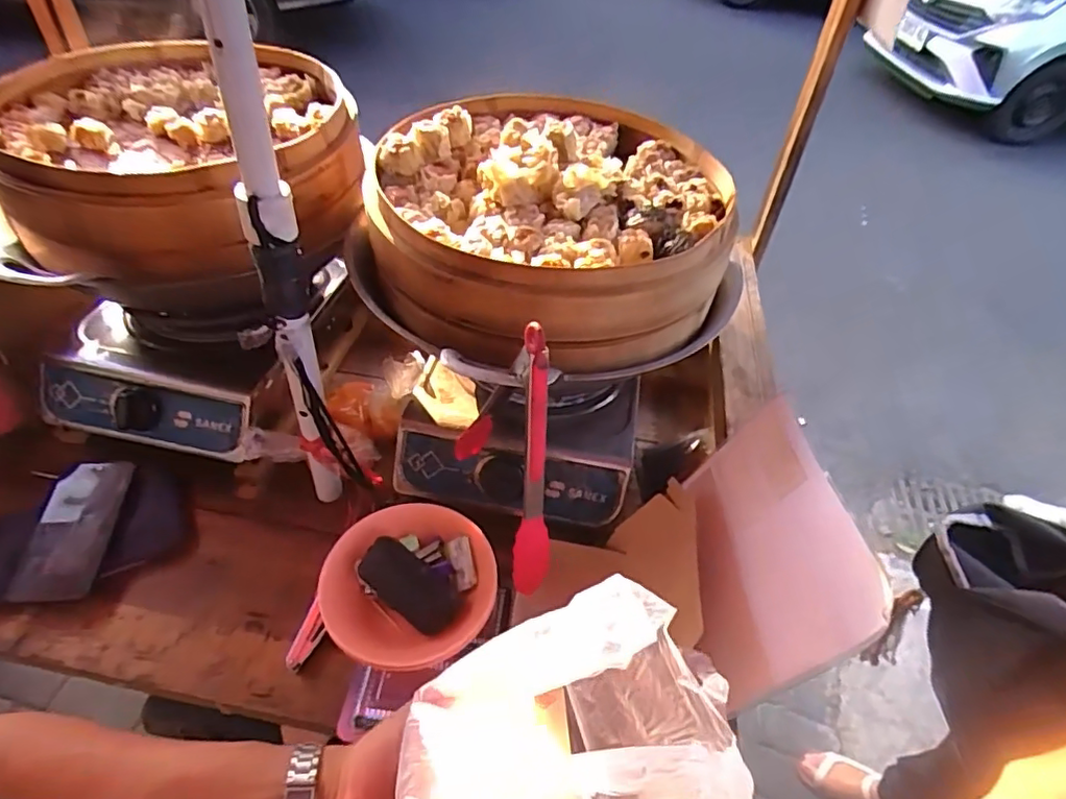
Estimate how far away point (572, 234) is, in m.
0.606
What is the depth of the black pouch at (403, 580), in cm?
62.1
